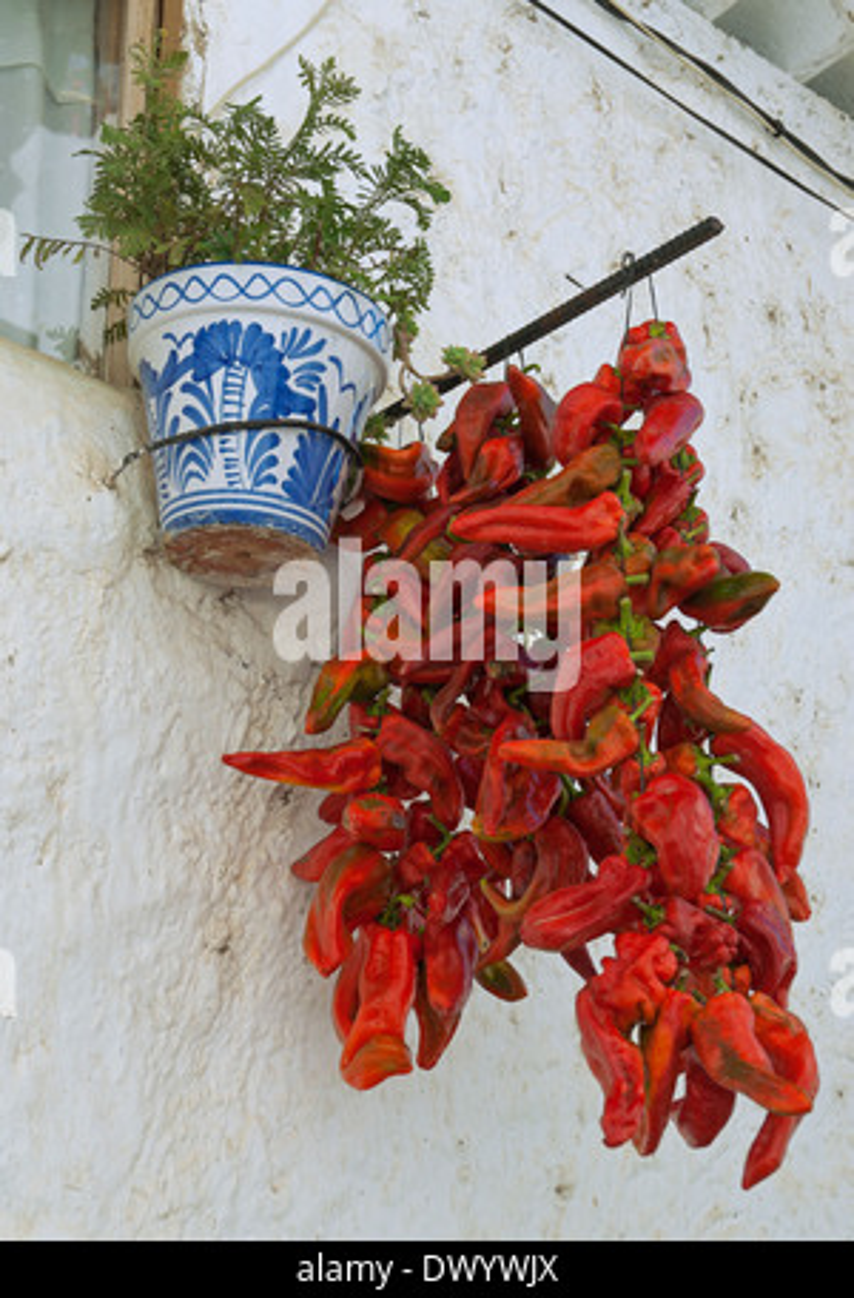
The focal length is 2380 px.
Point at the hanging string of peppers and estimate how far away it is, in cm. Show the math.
Position in the image: (567, 772)
Endpoints: (516, 371), (610, 1140)
Size in the image = sqrt((610 - 516)^2 + (1140 - 371)^2) = 775 px
Physical size: about 48.3 cm
Distance = focal length * physical size / size in the image = 2380 * 48.3 / 775 = 148.3 cm
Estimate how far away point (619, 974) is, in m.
1.376
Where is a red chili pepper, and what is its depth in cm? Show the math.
Position in the image: (787, 1066)
Endpoints: (764, 1179), (787, 1011)
Size in the image = sqrt((787 - 764)^2 + (1179 - 1011)^2) = 170 px
Physical size: about 9.7 cm
Distance = focal length * physical size / size in the image = 2380 * 9.7 / 170 = 135.8 cm
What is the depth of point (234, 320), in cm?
152.5
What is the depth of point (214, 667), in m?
1.647
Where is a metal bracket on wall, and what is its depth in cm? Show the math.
Position in the image: (579, 305)
Endpoints: (382, 419), (721, 223)
Size in the image = sqrt((721 - 382)^2 + (419 - 223)^2) = 392 px
Physical size: about 26.2 cm
Distance = focal length * physical size / size in the image = 2380 * 26.2 / 392 = 159.1 cm
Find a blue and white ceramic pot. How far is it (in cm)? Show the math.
Position in the image: (254, 385)
Endpoints: (237, 584), (266, 266)
Size in the image = sqrt((266 - 237)^2 + (584 - 266)^2) = 319 px
Physical size: about 20.7 cm
Distance = focal length * physical size / size in the image = 2380 * 20.7 / 319 = 154.4 cm
